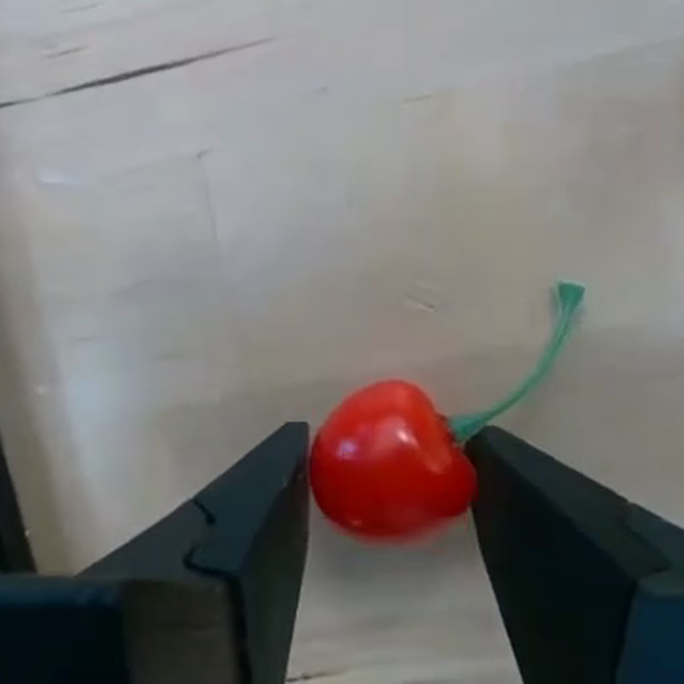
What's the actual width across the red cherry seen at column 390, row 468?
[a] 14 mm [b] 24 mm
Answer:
b
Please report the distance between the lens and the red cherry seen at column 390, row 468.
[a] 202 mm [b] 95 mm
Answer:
b
